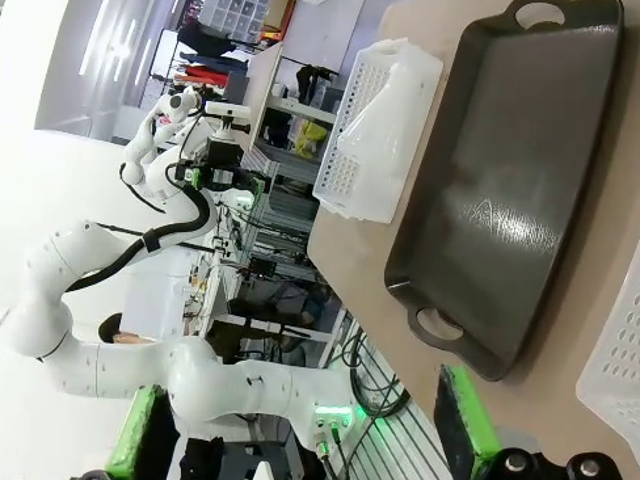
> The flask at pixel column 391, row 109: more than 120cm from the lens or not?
No.
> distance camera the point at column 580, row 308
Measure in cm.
About 36.1cm.
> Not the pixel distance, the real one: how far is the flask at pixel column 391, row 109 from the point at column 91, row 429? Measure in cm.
~269.8cm
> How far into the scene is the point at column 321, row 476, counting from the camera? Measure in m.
That's 0.945m.
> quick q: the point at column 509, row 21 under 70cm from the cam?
Yes.
